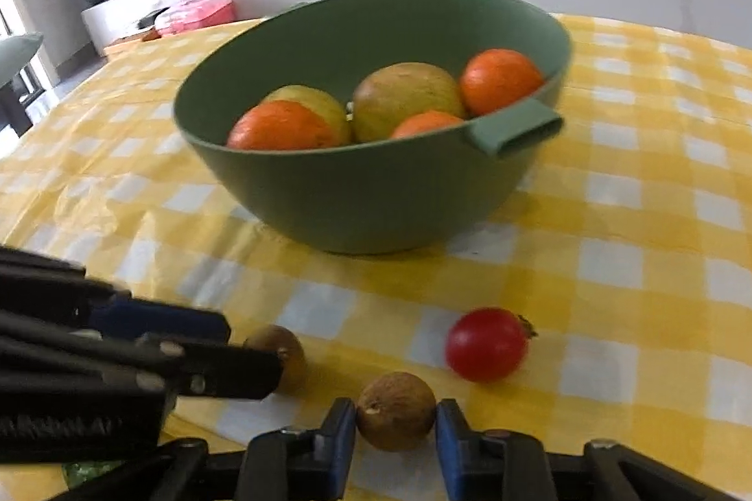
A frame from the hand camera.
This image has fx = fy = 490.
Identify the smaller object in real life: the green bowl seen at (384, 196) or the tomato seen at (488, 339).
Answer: the tomato
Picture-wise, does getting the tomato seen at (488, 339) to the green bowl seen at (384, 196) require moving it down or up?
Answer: up
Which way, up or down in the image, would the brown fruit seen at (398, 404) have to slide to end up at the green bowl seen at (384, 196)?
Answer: up
